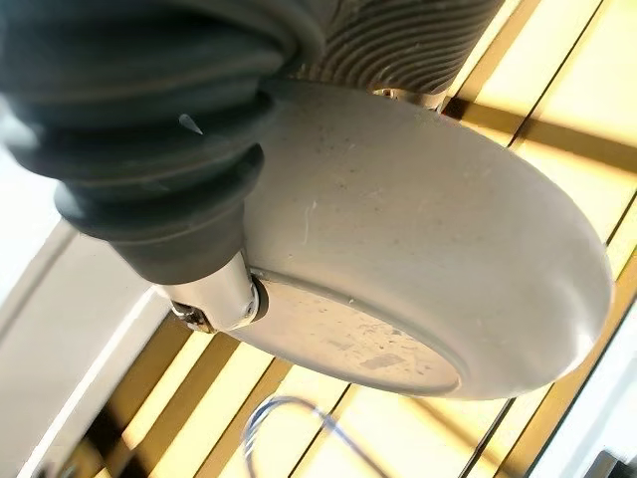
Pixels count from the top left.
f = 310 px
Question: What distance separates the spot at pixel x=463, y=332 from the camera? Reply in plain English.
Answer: The spot at pixel x=463, y=332 sits 9.5 centimeters from the camera.

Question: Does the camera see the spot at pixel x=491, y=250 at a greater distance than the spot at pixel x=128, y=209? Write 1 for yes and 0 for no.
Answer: 1

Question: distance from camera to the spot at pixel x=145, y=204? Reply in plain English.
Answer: The depth of the spot at pixel x=145, y=204 is 6.5 centimeters.

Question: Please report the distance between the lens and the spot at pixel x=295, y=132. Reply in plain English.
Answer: The range from the camera to the spot at pixel x=295, y=132 is 8.5 centimeters.

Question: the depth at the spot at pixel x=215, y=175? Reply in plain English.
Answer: From the lens, the spot at pixel x=215, y=175 is about 6.8 centimeters away.

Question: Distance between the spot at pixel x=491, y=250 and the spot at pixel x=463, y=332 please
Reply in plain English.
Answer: Taking depth into account, the spot at pixel x=491, y=250 and the spot at pixel x=463, y=332 are 2.6 centimeters apart.

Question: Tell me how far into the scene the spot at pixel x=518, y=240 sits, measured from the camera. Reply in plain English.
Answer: The spot at pixel x=518, y=240 is at a depth of 8.5 centimeters.

